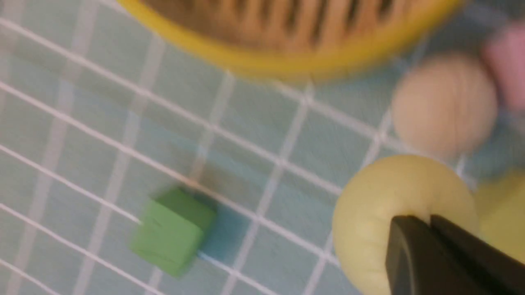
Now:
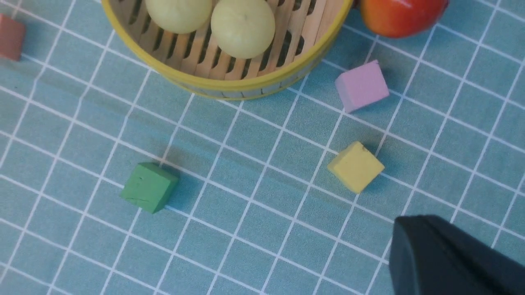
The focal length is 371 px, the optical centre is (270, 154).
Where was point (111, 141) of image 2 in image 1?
[114, 146]
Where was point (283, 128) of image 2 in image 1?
[380, 135]
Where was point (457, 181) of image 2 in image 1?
out of view
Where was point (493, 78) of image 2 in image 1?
out of view
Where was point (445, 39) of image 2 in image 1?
out of view
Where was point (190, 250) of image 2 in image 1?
out of view
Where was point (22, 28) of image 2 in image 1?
out of view
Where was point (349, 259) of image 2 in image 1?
out of view
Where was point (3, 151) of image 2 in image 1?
out of view
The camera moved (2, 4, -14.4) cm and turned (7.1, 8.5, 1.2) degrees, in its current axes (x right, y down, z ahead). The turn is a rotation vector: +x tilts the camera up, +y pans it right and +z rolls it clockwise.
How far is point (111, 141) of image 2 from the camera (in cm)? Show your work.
In image 1: (114, 146)
Lens distortion: small
Corrected for the turn = (114, 146) rotated by (-7.1, -8.5, -1.2) degrees = (44, 198)
Parallax in x = 44 - 111 = -67 px
Pixels from centre = 44 - 270 = -226 px
Depth = (focal length × move right - pixels from centre × move ahead) / parallax = (371 × 2 - (-226) × (-14.4)) / (-67) = (742 - 3254.4) / (-67) = -2512.4 / (-67) = 37.5 cm
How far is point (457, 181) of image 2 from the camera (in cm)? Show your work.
In image 1: out of view, so can't triangulate
Estimated depth ≈ 37.5 cm
